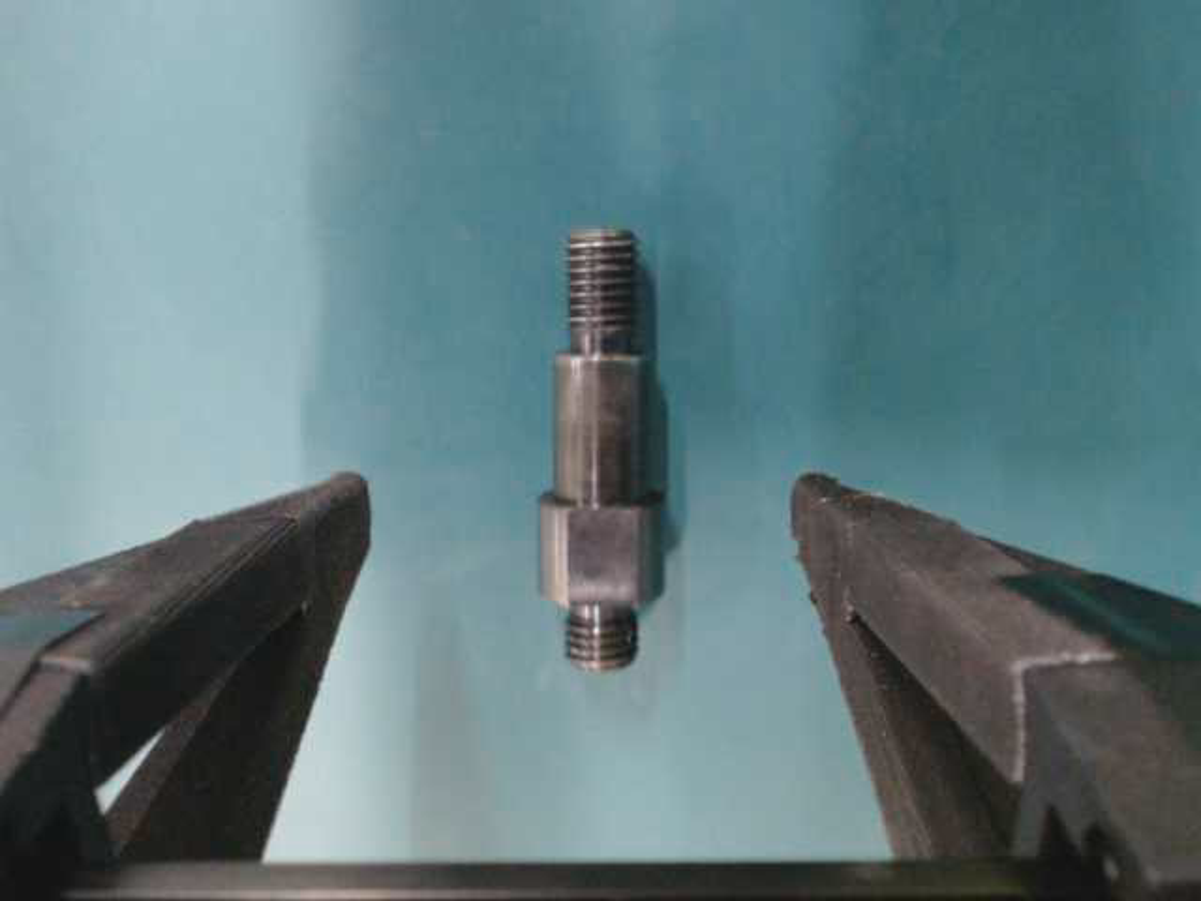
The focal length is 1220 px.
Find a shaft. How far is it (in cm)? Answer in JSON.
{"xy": [603, 445], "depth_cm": 18.2}
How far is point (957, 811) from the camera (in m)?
0.115
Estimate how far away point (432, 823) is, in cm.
20.9
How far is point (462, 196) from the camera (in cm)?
18.5
